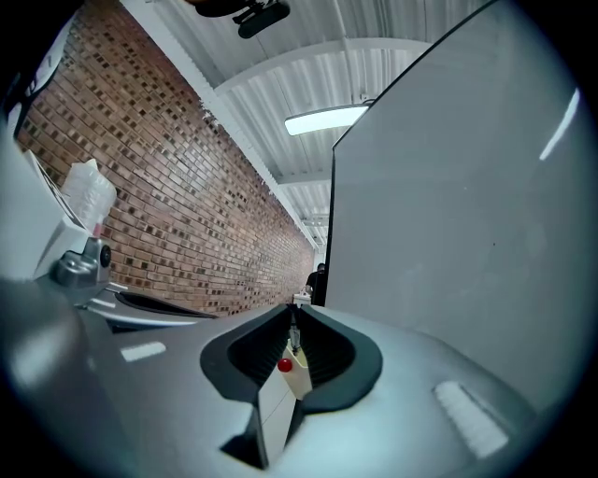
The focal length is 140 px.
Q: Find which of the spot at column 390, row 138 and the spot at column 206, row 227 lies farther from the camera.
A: spot at column 206, row 227
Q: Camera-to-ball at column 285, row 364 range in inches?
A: 9.2
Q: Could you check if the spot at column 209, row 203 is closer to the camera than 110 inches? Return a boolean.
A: true
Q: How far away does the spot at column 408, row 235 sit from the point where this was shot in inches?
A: 8.3
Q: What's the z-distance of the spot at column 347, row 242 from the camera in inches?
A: 14.3
